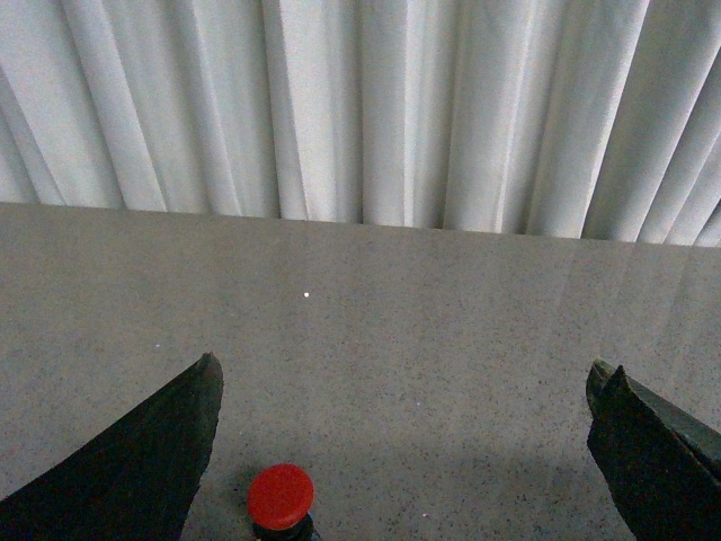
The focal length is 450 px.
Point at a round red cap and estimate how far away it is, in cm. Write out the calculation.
Location: (282, 496)
Endpoints: (248, 497), (312, 497)
Apparent size = 312 - 248 = 64 px
True size ≈ 3.6 cm
Depth = focal length * true size / apparent size = 450 * 3.6 / 64 = 25.3 cm
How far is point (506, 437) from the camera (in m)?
0.369
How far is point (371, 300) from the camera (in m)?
0.542
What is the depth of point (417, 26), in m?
0.555
